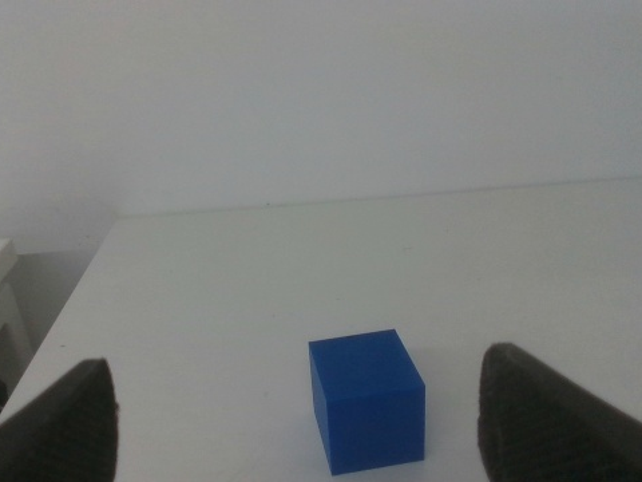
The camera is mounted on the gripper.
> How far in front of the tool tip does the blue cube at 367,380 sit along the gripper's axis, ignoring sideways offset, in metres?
Approximately 0.152 m.
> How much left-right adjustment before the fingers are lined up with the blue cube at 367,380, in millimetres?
Right: 37 mm.
